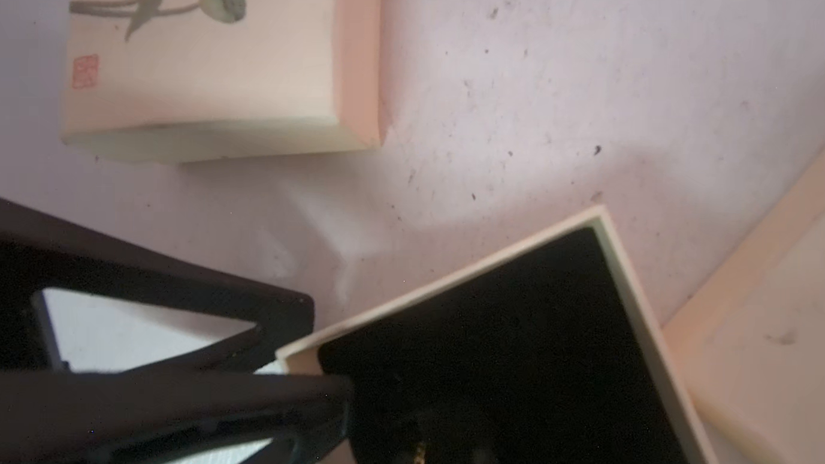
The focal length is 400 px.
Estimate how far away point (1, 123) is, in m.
0.17
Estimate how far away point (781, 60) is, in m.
0.12
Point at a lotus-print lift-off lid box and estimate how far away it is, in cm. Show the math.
Position in the image: (226, 3)
Edge pixels: (69, 23), (378, 23)
Apparent size = 378 - 69 = 309 px
Physical size: about 9.3 cm
Depth = focal length * physical size / apparent size = 400 * 9.3 / 309 = 12.0 cm
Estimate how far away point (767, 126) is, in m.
0.11
